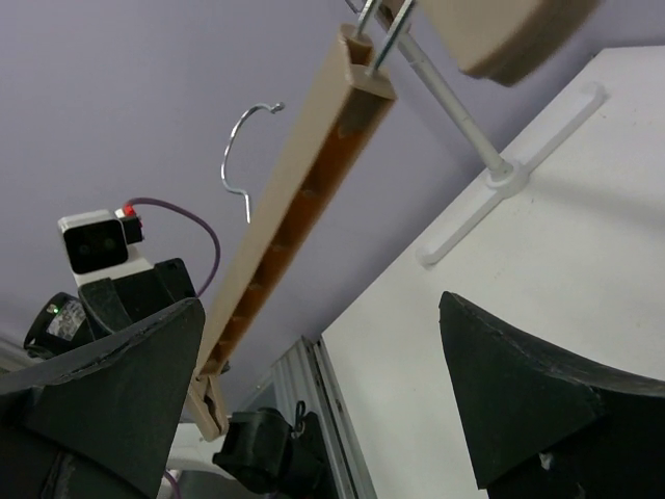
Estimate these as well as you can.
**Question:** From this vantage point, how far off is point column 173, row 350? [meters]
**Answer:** 0.12

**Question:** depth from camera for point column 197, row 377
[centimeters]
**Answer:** 23

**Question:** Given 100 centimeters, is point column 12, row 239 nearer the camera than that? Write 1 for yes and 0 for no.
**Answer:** 1

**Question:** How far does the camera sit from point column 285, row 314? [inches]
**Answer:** 31

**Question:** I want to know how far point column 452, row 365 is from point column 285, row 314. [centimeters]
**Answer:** 68

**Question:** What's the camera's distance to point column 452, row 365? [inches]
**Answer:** 5

